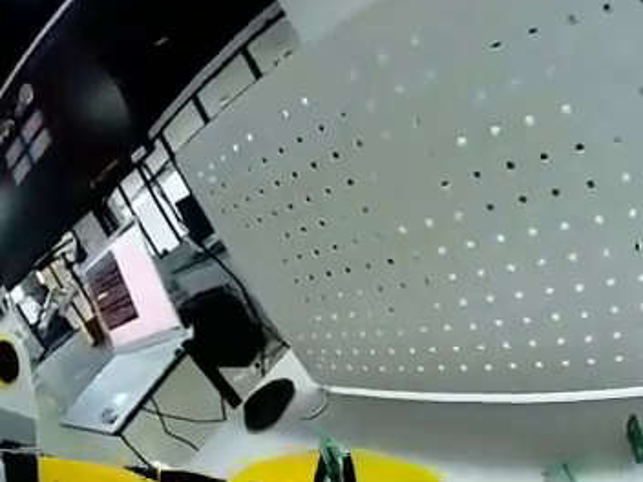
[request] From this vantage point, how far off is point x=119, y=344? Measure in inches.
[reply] 32.6 in
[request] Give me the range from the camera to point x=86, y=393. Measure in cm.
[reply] 72.2 cm
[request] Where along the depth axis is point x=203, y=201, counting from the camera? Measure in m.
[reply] 0.451 m
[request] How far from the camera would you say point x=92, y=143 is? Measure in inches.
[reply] 21.5 in
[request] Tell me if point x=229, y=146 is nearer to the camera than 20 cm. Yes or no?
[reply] No
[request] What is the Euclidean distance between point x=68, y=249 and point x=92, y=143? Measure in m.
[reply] 4.101 m
